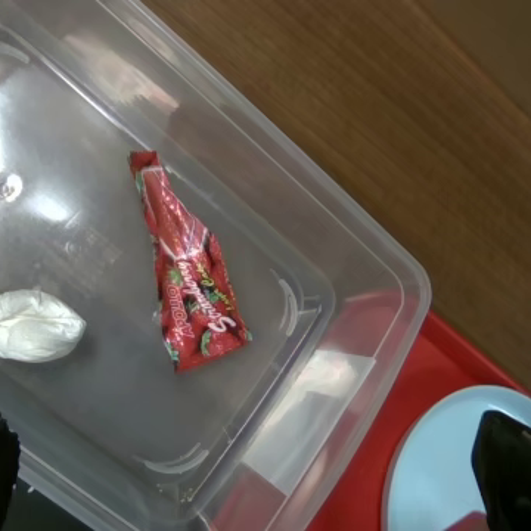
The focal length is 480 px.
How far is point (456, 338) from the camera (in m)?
0.354
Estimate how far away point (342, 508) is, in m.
0.318
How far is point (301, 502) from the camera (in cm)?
21.1
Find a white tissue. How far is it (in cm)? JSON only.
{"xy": [30, 325], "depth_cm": 24.7}
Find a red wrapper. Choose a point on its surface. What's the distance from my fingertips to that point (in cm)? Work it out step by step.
Where the fingertips would meet: pixel (241, 436), depth: about 9.5 cm
Red wrapper: pixel (201, 317), depth: about 29.6 cm
Ahead = object depth - fingertip depth = 29.6 - 9.5 = 20.1 cm
Right of the fingertips: about -2.7 cm
Down from the fingertips: about -0.2 cm
Distance = sqrt(ahead^2 + right^2 + down^2) = sqrt(20.1^2 + (-2.7)^2 + (-0.2)^2) = 20.3 cm
